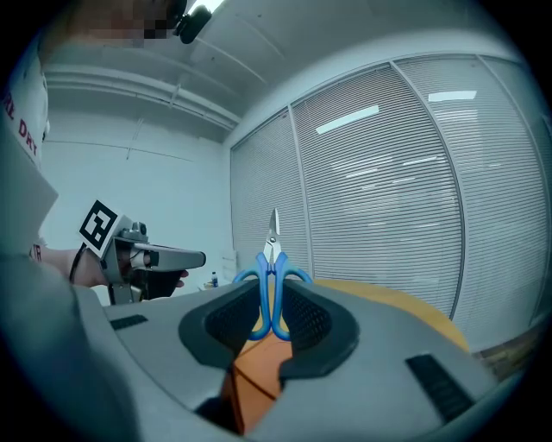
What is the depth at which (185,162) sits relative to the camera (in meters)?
1.569

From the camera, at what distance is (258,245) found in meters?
1.412

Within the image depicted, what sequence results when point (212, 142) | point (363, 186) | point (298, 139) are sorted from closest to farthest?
1. point (363, 186)
2. point (298, 139)
3. point (212, 142)

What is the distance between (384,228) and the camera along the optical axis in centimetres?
69.3

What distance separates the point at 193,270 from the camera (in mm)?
1513

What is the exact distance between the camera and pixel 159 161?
1295mm

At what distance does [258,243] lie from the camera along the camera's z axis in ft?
4.633

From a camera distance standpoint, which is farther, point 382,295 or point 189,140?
point 189,140

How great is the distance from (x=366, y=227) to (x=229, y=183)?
1738 mm

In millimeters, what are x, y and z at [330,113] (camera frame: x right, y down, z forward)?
(475, -901, 894)

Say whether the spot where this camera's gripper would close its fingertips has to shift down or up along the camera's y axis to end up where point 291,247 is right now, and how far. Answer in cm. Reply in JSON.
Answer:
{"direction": "down", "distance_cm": 20.6}

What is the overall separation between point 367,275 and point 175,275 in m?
1.021

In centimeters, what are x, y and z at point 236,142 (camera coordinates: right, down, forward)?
(-57.1, -112.2, 171.8)

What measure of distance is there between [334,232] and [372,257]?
0.317m

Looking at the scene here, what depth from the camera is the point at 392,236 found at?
65.6 cm

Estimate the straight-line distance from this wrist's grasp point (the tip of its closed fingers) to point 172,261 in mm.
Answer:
140

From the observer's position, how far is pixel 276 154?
1279mm

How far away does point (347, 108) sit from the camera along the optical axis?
0.800 meters

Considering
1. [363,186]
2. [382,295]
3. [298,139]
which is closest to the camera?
[382,295]

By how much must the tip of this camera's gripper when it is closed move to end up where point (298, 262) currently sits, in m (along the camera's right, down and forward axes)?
(0.209, 0.328, 0.983)

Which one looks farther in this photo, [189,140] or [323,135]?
[189,140]

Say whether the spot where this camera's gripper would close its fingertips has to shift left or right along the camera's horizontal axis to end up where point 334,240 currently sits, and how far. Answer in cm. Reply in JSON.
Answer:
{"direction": "right", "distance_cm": 44.0}

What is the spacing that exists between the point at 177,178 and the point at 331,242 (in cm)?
196.6

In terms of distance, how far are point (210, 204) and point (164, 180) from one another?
722 mm

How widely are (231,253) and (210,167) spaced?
1366 mm

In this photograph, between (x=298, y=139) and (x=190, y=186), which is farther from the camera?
(x=190, y=186)

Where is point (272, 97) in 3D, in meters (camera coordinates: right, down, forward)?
(-0.033, -1.556, 1.317)
